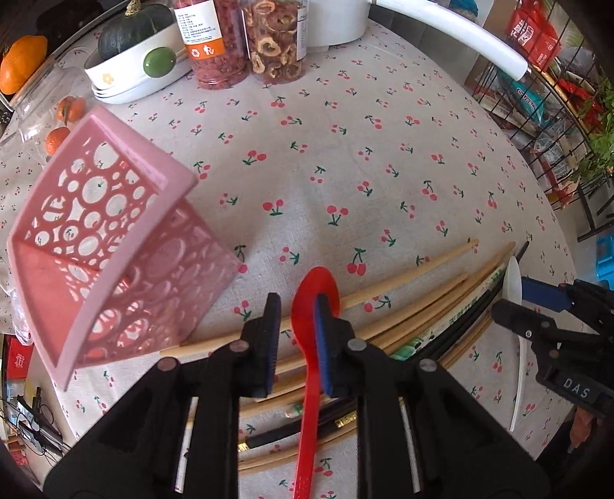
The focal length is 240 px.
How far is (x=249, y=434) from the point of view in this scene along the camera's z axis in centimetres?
10.7

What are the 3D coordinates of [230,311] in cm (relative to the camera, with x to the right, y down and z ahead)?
(-4.0, 4.2, 13.3)

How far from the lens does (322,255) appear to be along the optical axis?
14.4 cm

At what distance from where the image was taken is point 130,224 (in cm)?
11.4

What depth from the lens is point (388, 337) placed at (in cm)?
12.4

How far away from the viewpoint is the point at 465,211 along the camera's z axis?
0.155 m

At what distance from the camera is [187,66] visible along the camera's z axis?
0.604 feet

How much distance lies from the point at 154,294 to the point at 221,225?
86 mm

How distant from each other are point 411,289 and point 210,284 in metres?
0.120

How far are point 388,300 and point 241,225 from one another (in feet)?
0.345

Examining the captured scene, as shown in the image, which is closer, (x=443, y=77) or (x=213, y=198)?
(x=213, y=198)

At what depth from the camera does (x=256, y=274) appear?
0.141 meters

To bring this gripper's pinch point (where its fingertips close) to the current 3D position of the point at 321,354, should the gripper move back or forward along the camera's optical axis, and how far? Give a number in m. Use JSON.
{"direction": "back", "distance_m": 0.051}

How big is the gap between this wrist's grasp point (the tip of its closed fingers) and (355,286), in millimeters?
37

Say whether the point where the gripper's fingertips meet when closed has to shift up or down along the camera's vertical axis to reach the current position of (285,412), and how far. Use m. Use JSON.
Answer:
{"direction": "down", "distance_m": 0.062}

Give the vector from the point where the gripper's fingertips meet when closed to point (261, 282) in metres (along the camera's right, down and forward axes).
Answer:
(-0.021, -0.010, 0.009)

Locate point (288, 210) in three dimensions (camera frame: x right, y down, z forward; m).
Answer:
(-0.005, -0.020, 0.153)

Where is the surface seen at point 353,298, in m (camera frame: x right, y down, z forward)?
(0.033, 0.034, 0.134)

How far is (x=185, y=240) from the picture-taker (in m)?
0.069

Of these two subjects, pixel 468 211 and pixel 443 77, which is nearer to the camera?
pixel 468 211

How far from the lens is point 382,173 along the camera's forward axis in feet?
0.537

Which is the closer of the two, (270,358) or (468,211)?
(270,358)

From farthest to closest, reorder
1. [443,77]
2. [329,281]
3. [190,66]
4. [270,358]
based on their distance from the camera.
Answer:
[443,77]
[190,66]
[329,281]
[270,358]

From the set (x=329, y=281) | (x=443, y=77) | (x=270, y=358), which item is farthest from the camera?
(x=443, y=77)

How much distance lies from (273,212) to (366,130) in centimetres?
10.6

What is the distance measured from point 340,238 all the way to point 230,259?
69mm

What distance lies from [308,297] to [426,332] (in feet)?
0.257
